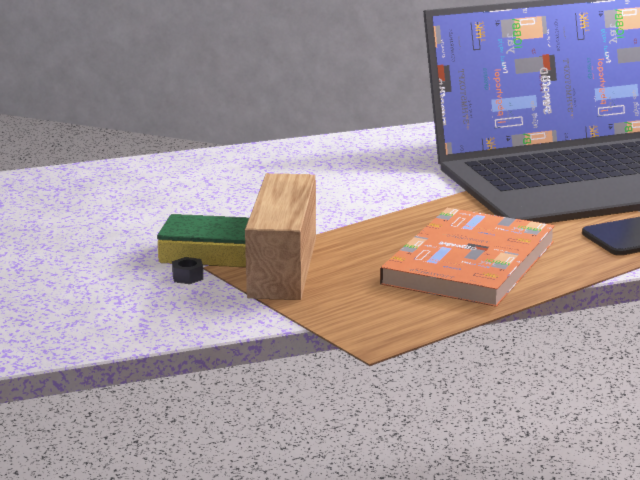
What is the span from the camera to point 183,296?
1542 millimetres

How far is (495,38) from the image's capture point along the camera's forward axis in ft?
6.226

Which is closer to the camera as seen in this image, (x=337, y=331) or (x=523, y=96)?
(x=337, y=331)

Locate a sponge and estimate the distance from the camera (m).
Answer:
[203, 239], 1.598 m

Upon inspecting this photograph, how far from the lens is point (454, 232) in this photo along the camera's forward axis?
164.1 cm

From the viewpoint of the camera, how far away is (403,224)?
172.0cm

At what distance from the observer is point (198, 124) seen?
4.450m

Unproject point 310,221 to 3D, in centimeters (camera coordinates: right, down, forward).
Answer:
(-1.0, -2.0, 160.3)

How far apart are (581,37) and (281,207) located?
23.21 inches

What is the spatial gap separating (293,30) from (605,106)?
7.677 feet

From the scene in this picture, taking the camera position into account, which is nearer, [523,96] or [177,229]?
[177,229]

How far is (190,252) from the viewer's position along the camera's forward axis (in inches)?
63.22

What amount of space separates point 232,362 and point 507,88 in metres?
0.647

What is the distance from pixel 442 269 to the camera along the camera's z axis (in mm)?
1546

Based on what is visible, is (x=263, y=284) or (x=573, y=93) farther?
(x=573, y=93)

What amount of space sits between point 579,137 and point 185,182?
52.5 centimetres

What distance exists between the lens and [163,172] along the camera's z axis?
189.8 cm

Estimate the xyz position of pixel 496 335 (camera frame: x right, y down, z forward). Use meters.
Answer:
(0.389, 0.210, 3.223)

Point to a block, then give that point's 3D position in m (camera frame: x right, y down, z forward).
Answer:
[281,237], at (-0.039, -0.003, 1.499)
